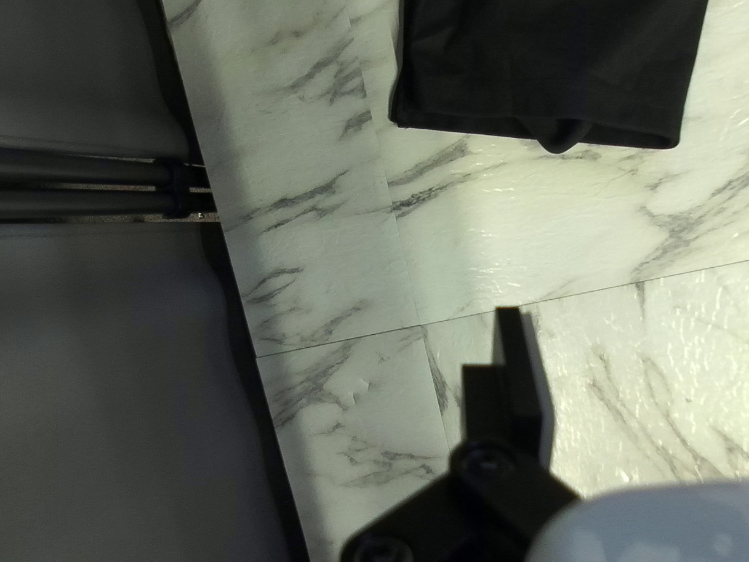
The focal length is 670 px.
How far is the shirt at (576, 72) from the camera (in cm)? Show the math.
Real size ≈ 21.6 cm
Opposite edges: (398, 72), (692, 72)
Apparent size = 692 − 398 = 294 px
Distance = focal length × real size / apparent size = 670 × 21.6 / 294 = 49.2 cm
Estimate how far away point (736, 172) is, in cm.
48.0
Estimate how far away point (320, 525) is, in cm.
61.0
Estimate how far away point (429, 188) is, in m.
0.532
